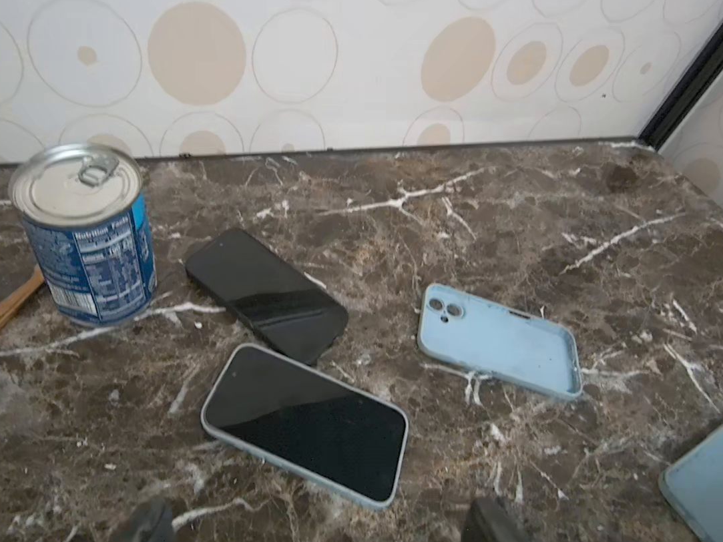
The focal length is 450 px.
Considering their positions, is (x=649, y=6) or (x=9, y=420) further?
(x=649, y=6)

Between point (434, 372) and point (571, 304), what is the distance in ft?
0.627

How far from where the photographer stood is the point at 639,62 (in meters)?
0.723

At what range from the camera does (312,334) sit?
0.393 m

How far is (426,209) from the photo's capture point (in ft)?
1.801

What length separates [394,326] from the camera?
0.428m

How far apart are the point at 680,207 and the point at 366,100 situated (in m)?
0.462

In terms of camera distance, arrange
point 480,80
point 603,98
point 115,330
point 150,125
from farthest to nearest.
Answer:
point 603,98 > point 480,80 > point 150,125 > point 115,330

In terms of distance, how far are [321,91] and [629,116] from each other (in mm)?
549

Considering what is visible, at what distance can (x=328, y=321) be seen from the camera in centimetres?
40.6

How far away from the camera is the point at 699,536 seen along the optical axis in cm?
36.6

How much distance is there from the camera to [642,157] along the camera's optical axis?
2.468 feet

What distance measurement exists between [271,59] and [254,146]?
0.352 ft

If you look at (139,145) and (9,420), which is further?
(139,145)

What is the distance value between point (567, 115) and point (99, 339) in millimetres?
728

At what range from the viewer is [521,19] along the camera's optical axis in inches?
23.53

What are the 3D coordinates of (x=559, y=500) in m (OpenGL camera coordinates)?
(0.148, -0.163, -0.360)

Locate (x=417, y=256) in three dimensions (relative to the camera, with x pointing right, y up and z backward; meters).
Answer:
(0.058, 0.014, -0.494)

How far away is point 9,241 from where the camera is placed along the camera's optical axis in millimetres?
382

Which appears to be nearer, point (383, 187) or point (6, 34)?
point (6, 34)

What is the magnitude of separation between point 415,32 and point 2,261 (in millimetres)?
501

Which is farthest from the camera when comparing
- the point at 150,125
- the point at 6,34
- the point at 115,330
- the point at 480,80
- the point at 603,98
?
the point at 603,98

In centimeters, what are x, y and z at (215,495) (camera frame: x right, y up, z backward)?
(-10.1, -14.3, -29.9)
